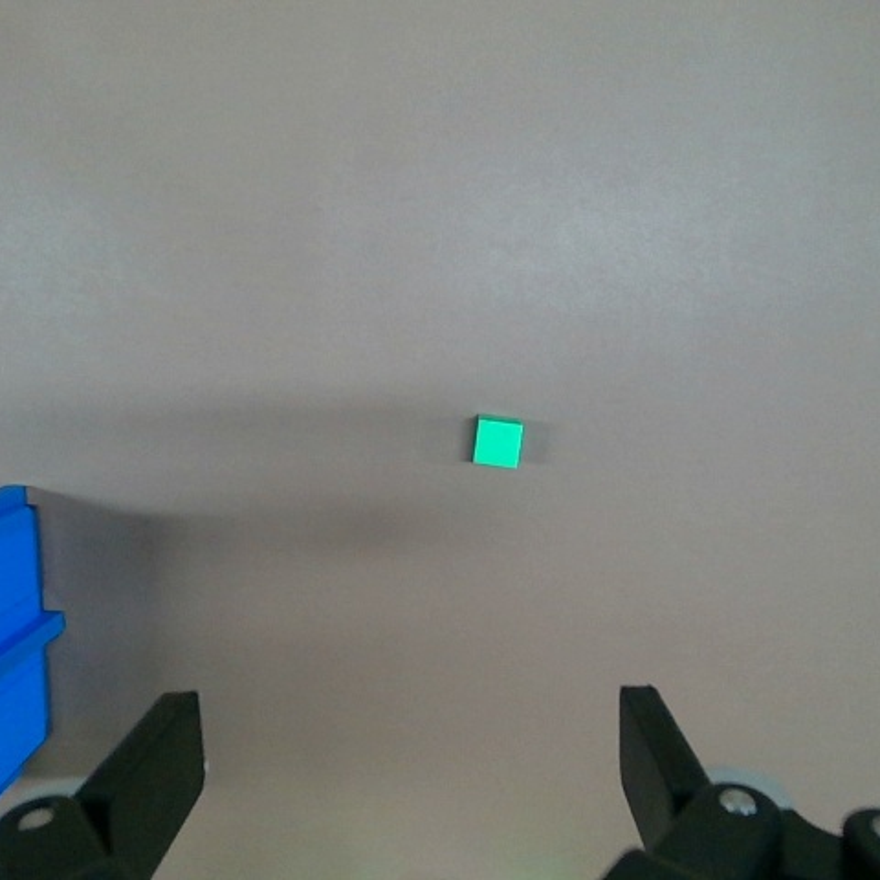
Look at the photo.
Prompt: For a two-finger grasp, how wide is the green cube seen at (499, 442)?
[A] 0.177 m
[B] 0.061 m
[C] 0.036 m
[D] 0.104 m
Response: [C]

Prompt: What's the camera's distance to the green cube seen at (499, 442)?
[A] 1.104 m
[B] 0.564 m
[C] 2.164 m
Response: [B]

